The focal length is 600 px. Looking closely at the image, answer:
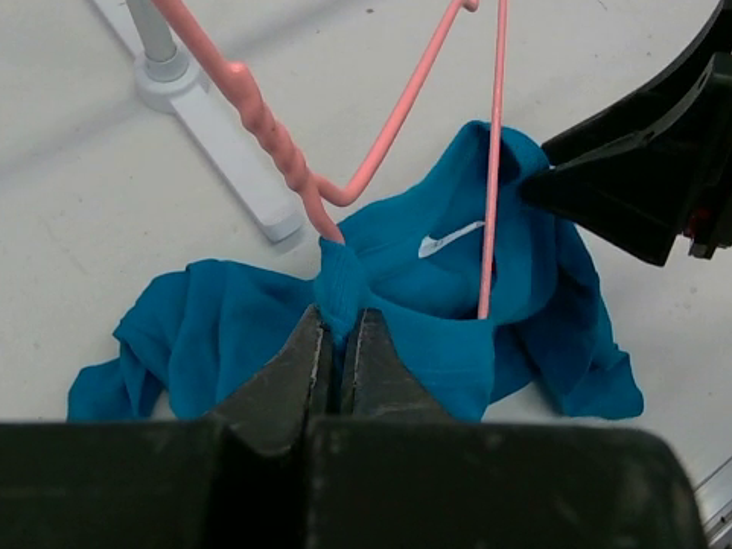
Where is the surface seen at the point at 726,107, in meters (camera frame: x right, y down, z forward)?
(0.141, -0.066, 0.228)

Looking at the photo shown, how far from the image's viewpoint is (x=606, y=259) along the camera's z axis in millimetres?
482

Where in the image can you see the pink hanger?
(496,110)

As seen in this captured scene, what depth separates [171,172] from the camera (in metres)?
0.49

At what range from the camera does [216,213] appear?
1.588 ft

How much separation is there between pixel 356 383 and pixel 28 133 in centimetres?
51.7

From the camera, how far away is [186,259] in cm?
46.9

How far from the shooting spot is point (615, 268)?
479 mm

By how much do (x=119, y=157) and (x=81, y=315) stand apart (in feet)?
0.45

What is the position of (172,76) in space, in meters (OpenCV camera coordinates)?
(-0.161, -0.165, 0.492)

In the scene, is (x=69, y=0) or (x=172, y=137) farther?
(x=69, y=0)

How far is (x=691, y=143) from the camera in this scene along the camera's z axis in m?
0.25

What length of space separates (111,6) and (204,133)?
0.547 ft

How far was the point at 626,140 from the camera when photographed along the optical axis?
0.28 meters

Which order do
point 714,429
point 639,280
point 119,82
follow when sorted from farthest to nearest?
1. point 119,82
2. point 639,280
3. point 714,429

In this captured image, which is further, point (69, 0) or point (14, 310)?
point (69, 0)

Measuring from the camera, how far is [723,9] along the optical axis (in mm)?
259

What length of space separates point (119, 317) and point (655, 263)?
36.7cm
